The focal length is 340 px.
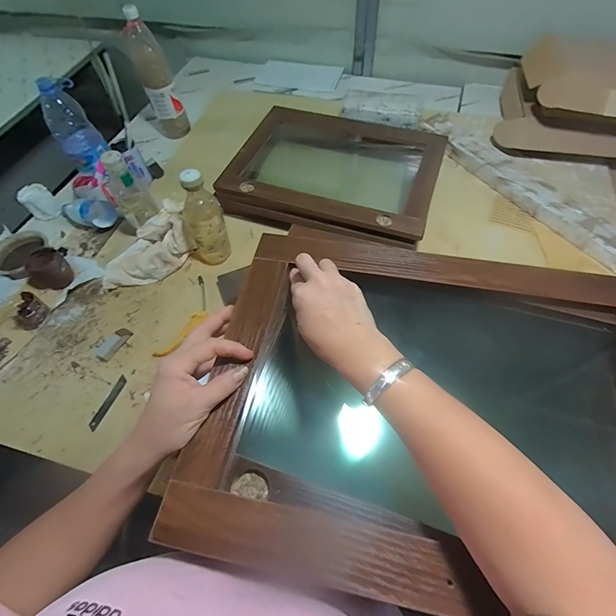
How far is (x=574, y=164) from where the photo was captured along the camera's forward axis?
2.966ft

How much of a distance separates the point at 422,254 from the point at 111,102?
5.565ft

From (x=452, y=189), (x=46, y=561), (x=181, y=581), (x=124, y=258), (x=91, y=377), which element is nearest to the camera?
(x=181, y=581)

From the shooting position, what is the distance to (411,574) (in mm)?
254

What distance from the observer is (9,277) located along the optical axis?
0.753 m

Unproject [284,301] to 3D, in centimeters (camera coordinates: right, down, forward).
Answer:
(-2.8, -0.8, 40.0)

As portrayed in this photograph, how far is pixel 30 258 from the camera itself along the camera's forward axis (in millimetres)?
728

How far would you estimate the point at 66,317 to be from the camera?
0.698 metres

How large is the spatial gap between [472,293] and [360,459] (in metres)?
0.267

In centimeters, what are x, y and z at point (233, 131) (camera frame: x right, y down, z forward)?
(-22.5, -53.6, 102.7)

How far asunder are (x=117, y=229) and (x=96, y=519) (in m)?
0.695

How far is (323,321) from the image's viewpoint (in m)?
0.326

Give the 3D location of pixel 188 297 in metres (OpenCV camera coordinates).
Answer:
(-0.255, -0.021, 0.719)

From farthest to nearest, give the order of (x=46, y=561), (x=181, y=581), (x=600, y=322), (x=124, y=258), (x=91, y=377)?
1. (x=124, y=258)
2. (x=91, y=377)
3. (x=600, y=322)
4. (x=46, y=561)
5. (x=181, y=581)

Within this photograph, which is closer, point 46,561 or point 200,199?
point 46,561

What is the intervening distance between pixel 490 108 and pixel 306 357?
1.137 m

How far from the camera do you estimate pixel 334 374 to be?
1.534 ft

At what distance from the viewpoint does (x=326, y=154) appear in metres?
1.336

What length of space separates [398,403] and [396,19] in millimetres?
1292

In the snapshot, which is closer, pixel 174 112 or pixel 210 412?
pixel 210 412

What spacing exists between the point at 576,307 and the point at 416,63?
3.824ft

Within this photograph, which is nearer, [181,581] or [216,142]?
[181,581]

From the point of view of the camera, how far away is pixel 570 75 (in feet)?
2.753
